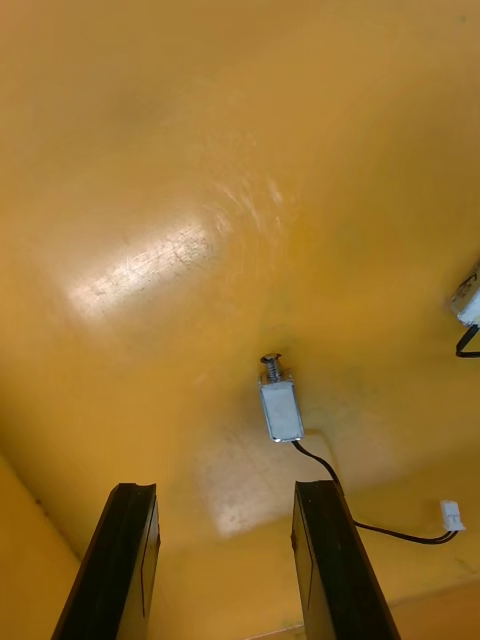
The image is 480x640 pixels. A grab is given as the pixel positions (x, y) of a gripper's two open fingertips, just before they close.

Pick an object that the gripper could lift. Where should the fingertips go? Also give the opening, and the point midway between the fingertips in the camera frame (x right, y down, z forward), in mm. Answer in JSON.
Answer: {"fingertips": [[230, 394], [332, 389]], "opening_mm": 34, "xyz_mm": [17, 27, 130]}

